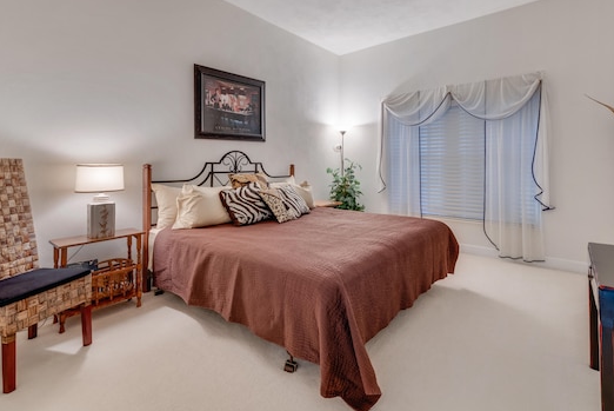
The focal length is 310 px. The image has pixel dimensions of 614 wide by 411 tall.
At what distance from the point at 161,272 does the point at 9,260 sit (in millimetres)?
955

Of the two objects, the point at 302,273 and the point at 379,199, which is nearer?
the point at 302,273

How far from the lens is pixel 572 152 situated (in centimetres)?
325

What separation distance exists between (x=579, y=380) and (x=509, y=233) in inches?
90.2

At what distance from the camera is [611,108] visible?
2.74 metres

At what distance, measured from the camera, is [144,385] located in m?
1.73

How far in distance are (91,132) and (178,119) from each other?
0.79m

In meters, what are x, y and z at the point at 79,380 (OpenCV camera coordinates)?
(-1.22, 0.94, 1.76)

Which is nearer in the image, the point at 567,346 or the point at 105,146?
the point at 567,346

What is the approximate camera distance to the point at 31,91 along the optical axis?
2306mm

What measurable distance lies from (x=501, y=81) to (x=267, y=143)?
292 centimetres

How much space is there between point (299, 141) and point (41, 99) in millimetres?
2879

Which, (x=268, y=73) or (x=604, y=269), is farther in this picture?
(x=268, y=73)

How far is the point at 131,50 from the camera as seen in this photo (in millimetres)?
2784

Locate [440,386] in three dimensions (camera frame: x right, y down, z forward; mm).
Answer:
(710, 956, 1682)

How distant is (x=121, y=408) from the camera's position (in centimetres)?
157

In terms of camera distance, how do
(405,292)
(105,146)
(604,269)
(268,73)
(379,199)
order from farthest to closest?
(379,199) → (268,73) → (105,146) → (405,292) → (604,269)

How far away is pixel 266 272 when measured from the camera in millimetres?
1829

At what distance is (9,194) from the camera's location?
2.08 meters

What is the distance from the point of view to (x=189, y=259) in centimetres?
238

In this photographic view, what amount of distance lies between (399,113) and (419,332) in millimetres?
3129

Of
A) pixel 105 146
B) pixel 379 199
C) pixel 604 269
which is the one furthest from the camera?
pixel 379 199

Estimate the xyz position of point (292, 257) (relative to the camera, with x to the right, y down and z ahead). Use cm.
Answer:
(-8, 30, 187)
